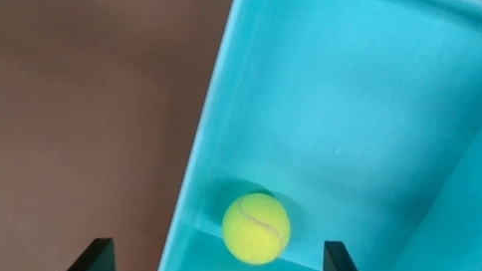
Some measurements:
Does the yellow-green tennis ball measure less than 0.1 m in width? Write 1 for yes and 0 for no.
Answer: 1
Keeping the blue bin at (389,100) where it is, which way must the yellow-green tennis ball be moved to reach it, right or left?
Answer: Right.
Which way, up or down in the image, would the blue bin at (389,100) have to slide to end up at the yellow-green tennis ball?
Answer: Down.
